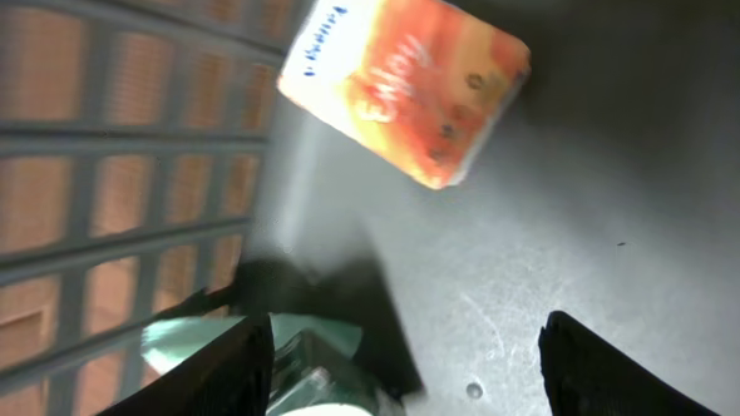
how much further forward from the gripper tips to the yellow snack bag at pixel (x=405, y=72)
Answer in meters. 0.06 m
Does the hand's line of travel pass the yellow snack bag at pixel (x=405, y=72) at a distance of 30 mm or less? no
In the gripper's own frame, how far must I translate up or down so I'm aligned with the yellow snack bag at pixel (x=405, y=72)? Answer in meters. up 0.05 m
